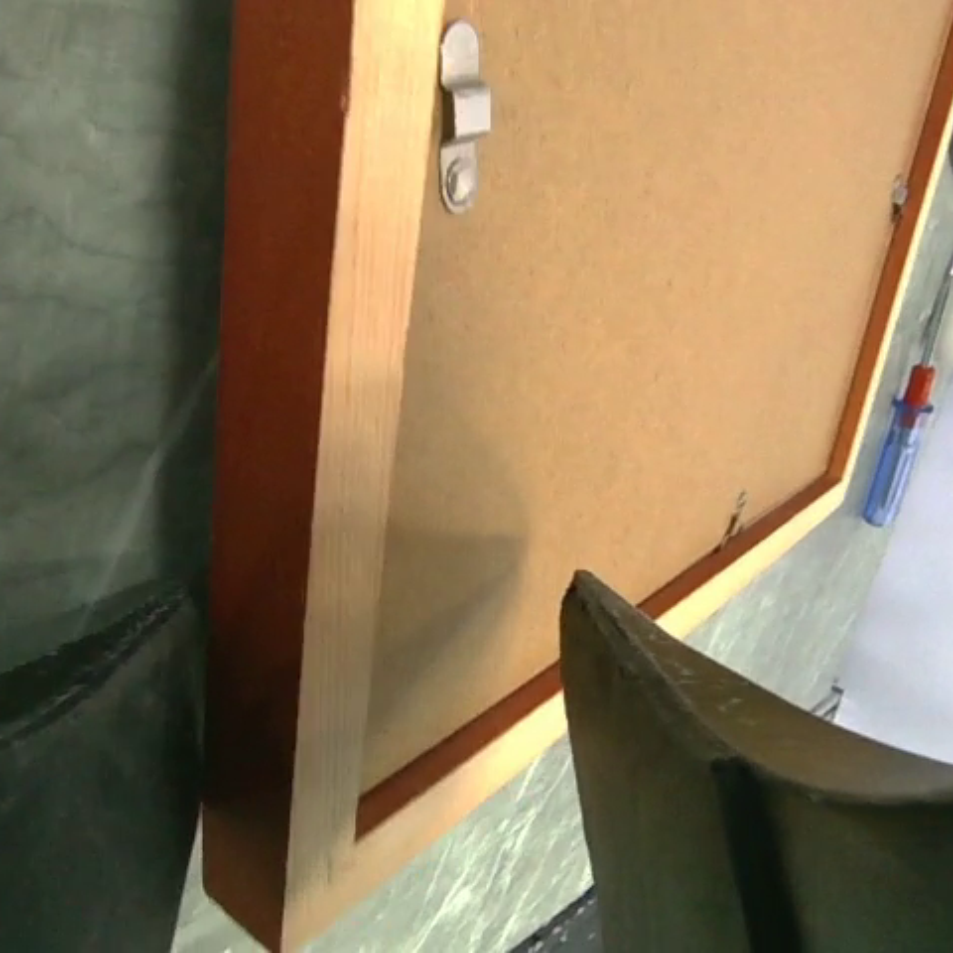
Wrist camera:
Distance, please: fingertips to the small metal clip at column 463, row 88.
80 mm
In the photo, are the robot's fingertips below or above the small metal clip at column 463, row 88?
below
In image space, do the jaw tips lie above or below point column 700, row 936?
above
